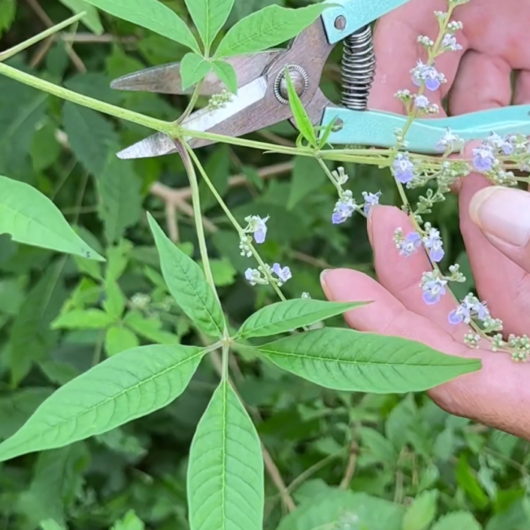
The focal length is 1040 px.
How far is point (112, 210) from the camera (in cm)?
47.0
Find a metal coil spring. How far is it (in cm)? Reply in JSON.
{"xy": [357, 68], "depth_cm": 38.5}
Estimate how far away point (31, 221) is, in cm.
29.5
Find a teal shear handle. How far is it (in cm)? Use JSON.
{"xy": [437, 126], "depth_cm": 39.8}
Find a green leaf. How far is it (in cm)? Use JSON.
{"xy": [103, 399], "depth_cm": 29.4}
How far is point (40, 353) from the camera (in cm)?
47.9
